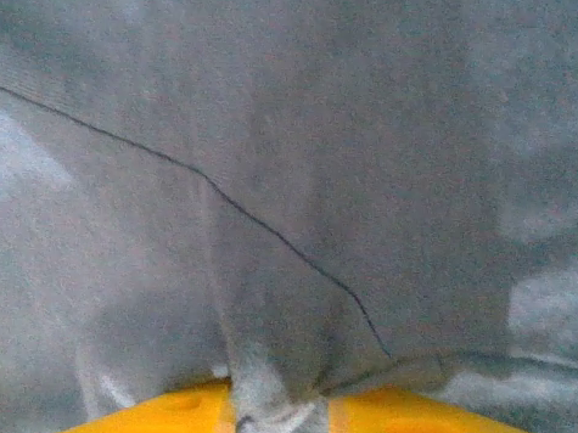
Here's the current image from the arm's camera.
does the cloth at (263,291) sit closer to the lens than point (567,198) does No.
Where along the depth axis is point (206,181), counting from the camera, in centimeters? Around 9.5 centimeters.
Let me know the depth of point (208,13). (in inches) Around 3.2 inches.
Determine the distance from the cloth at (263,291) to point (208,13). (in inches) Around 2.0 inches.
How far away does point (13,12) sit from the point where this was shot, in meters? Around 0.097 meters.
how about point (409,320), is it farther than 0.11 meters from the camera No.
